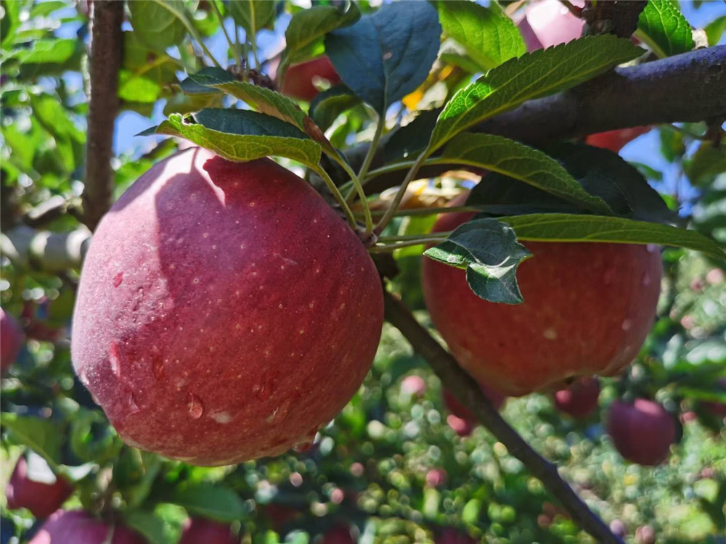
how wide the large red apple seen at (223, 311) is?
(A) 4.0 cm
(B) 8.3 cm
B
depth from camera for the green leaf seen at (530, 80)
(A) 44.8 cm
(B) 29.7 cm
B
